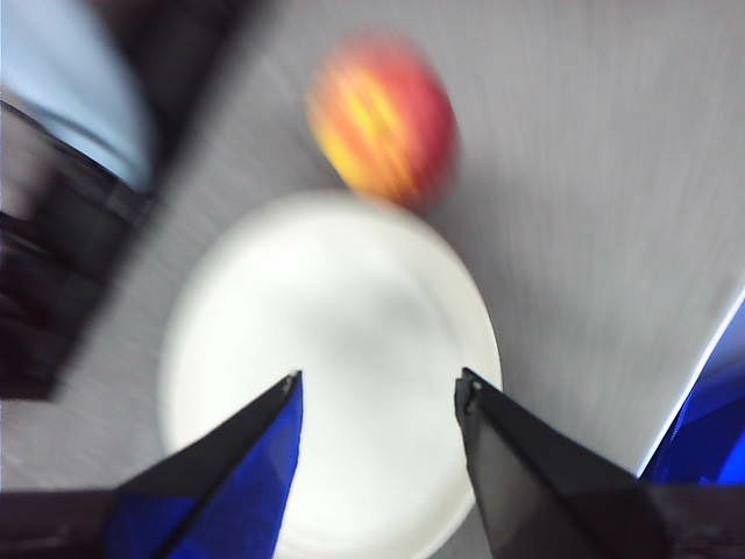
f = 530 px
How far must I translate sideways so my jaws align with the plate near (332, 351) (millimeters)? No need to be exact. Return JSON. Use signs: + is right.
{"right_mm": -29}
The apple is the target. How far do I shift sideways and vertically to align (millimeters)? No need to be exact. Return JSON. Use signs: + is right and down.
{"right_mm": 1, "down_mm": -56}
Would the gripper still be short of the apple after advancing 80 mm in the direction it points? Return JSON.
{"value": true}
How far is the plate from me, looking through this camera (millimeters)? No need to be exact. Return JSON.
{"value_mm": 315}
